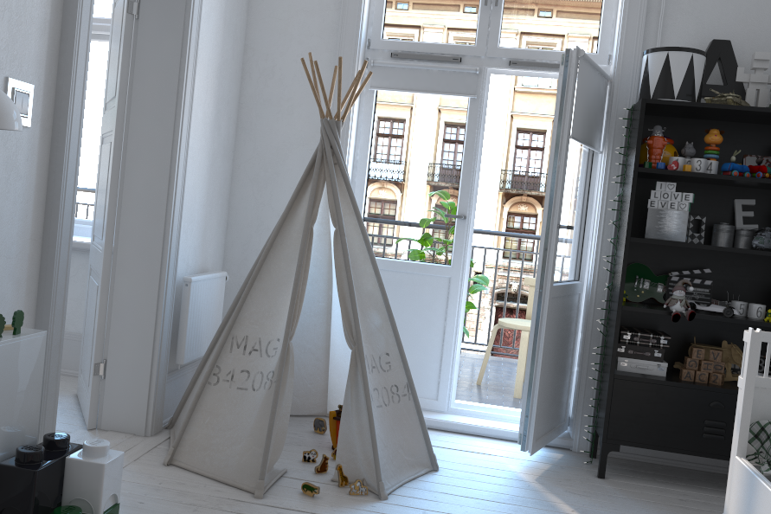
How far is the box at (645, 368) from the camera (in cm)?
352.8
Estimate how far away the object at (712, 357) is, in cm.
351.4
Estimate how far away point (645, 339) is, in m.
3.494
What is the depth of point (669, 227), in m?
3.362
